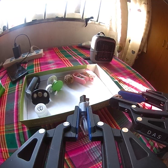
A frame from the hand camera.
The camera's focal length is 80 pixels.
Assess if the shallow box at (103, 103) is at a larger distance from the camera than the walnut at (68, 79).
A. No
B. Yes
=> A. No
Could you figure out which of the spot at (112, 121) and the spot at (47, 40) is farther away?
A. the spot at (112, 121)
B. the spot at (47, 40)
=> B. the spot at (47, 40)
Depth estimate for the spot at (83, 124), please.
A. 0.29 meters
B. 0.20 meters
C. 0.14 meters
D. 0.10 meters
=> D. 0.10 meters
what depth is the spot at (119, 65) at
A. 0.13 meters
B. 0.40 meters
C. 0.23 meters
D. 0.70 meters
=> B. 0.40 meters
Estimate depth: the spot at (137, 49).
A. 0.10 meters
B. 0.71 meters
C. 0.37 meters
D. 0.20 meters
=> B. 0.71 meters
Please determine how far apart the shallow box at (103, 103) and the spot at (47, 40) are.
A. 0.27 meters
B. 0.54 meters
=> B. 0.54 meters
